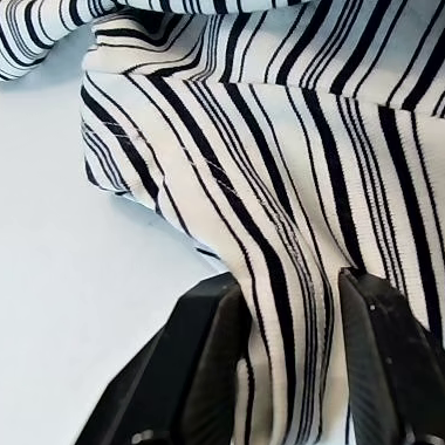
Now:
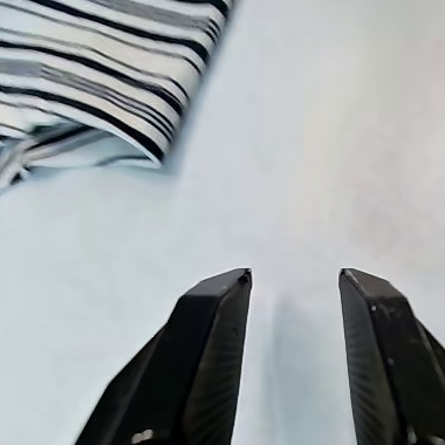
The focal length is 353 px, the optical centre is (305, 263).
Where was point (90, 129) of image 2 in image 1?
moved
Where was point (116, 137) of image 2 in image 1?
moved
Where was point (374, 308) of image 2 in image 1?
on the gripper
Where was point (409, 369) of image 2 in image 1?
on the gripper
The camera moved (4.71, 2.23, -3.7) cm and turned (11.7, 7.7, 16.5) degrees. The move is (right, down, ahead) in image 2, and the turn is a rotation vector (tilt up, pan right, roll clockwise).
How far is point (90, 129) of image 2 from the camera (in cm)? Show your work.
Match in image 1: it moved, so can't triangulate
Depth ≈ 17.1 cm
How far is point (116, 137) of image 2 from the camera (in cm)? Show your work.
Match in image 1: it moved, so can't triangulate
Depth ≈ 16.9 cm
